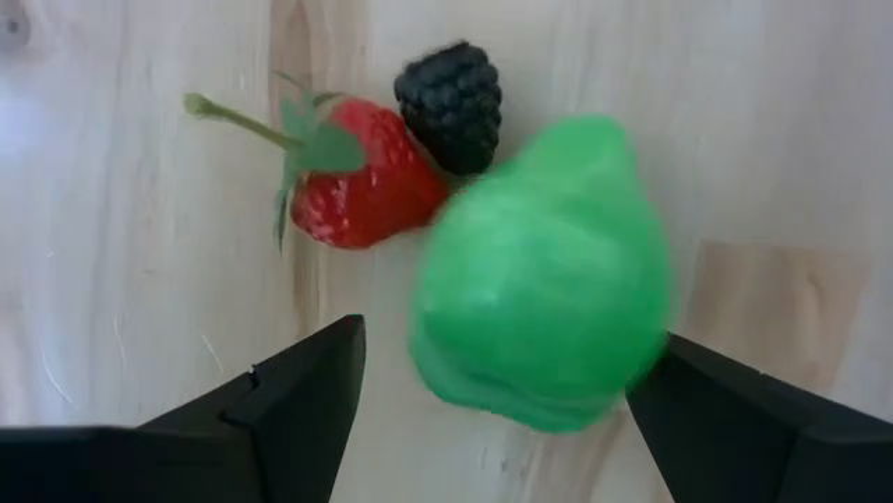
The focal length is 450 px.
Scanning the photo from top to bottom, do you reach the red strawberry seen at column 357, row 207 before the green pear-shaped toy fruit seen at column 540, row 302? yes
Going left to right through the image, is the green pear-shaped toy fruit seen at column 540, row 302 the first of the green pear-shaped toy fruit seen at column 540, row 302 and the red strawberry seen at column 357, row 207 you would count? no
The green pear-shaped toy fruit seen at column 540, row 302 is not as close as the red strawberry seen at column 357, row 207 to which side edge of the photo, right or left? left
